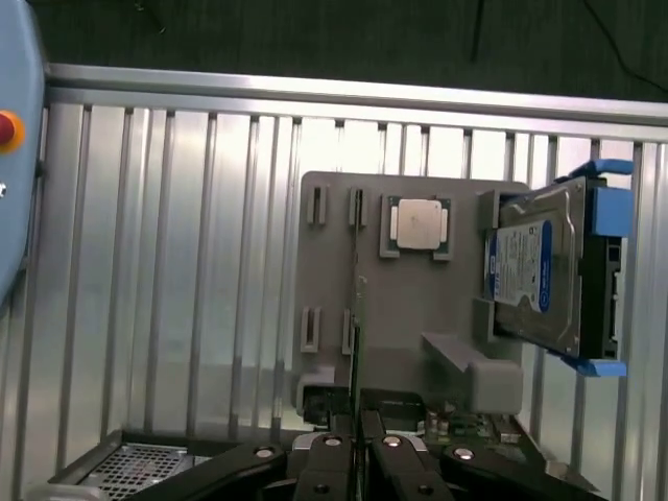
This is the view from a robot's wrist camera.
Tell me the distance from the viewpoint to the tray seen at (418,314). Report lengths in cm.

37.1 centimetres

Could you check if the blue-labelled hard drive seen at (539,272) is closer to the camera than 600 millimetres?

yes

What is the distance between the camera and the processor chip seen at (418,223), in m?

0.358 metres

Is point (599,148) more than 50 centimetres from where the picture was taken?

no

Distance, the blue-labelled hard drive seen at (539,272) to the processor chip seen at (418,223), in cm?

11.6 centimetres

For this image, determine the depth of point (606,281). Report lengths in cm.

22.4 centimetres

